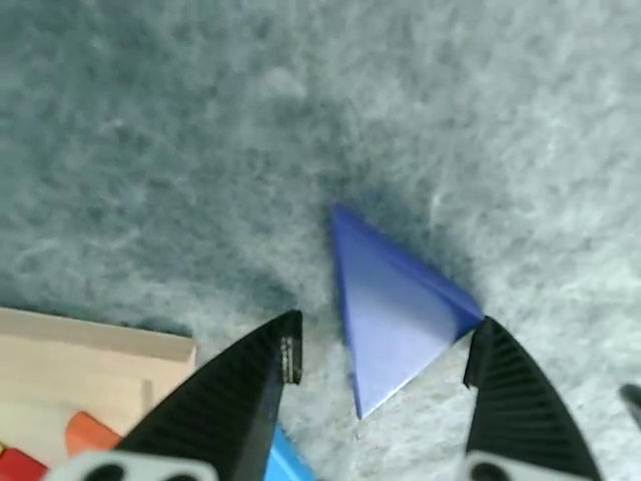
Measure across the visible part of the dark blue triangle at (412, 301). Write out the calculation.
Physical size: about 3.2 cm
Edges: (343, 312), (468, 293)
Apparent size = sqrt((468 - 343)^2 + (312 - 293)^2) = 126 px
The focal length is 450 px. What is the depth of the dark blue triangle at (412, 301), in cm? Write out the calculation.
Distance = focal length * physical size / apparent size = 450 * 3.2 / 126 = 11.4 cm
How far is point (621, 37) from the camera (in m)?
0.085
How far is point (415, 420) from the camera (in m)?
0.144
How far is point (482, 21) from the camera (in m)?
0.084
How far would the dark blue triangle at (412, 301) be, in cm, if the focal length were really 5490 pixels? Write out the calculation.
Distance = focal length * physical size / apparent size = 5490 * 3.2 / 126 = 139.4 cm
